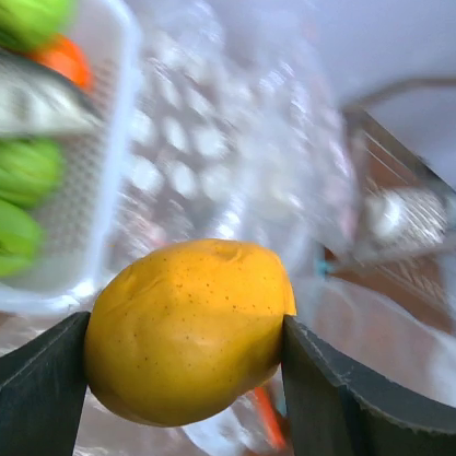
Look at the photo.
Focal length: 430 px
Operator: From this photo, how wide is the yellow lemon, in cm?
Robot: Something like 5.8 centimetres.
